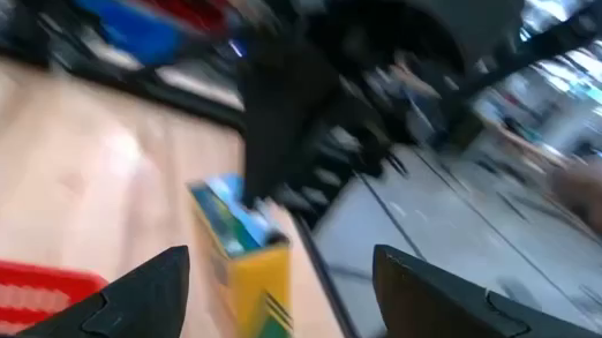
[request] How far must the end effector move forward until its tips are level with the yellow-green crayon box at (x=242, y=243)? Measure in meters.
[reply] Approx. 0.045m.
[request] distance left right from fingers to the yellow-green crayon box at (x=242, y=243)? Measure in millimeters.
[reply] Approximately 13mm left.
